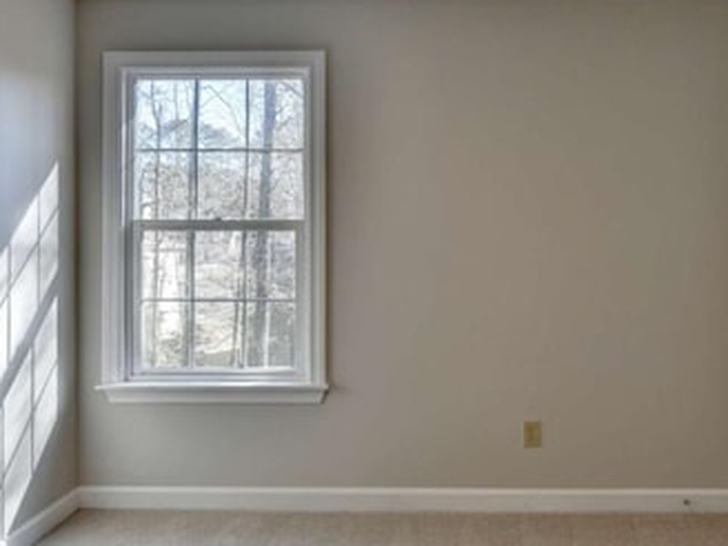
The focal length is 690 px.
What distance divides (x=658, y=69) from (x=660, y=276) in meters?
0.99

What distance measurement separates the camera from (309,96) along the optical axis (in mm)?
3322

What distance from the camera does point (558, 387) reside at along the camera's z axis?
10.8 feet

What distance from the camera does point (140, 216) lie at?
137 inches

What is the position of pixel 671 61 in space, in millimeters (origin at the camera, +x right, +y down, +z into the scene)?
(1481, -1020, 3159)

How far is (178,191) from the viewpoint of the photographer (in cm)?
345

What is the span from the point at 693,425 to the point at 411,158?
6.10 ft

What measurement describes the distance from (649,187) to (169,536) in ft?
8.89

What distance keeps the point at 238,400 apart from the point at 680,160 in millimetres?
2416

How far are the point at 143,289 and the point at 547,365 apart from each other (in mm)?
2004

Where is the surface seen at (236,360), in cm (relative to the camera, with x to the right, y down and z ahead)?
(-61, 42, 345)

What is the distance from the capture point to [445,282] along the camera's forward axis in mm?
3319

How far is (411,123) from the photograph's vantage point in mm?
3291

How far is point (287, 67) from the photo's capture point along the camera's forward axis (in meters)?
3.33

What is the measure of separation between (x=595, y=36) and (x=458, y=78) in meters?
0.69

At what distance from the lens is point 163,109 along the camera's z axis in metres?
3.45

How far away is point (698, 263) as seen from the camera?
10.5 feet

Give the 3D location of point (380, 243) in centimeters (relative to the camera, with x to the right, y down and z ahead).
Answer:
(9, -15, 334)
